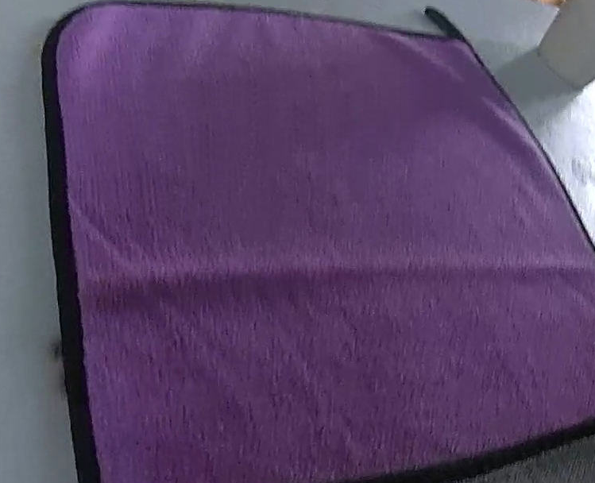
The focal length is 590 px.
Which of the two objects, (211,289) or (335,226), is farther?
(335,226)

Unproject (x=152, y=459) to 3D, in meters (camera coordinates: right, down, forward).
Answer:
(-0.046, 0.067, 0.172)

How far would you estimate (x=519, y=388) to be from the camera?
0.244m

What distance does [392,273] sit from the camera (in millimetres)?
252

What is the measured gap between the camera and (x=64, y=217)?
0.697 feet

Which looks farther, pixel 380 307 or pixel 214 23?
pixel 214 23

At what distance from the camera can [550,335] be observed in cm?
27.1

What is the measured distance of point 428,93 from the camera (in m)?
0.347

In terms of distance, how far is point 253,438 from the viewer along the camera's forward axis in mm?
188

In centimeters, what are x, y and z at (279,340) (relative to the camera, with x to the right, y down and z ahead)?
(-0.7, 3.6, 21.3)

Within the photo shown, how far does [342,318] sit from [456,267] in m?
0.072

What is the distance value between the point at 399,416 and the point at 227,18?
0.236 m

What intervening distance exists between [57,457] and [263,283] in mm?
99

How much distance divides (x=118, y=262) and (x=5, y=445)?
77mm

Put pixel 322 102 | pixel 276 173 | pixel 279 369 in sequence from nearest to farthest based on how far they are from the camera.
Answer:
pixel 279 369
pixel 276 173
pixel 322 102

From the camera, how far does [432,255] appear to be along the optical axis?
268 millimetres

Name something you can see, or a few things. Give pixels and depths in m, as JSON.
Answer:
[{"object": "purple towel", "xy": [313, 234], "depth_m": 0.248}]

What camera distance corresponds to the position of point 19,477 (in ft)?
0.514
